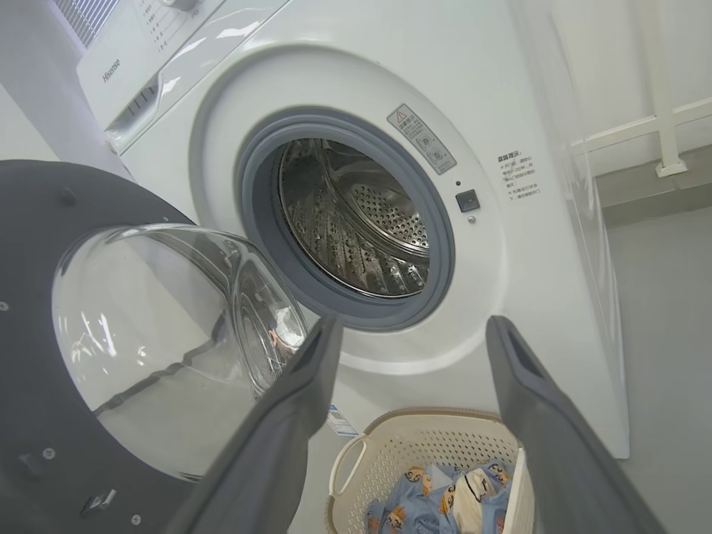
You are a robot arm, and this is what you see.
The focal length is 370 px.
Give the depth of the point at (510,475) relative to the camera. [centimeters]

Looks like 46.9 centimeters.

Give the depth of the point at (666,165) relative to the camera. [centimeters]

Looks like 85.1 centimeters.

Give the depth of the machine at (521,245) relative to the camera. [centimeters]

Looks like 34.9 centimeters.

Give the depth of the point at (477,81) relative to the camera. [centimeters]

Looks like 28.8 centimeters.

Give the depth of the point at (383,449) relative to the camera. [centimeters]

Looks like 61.0 centimeters.

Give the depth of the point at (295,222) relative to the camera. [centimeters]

Looks like 62.5 centimeters.

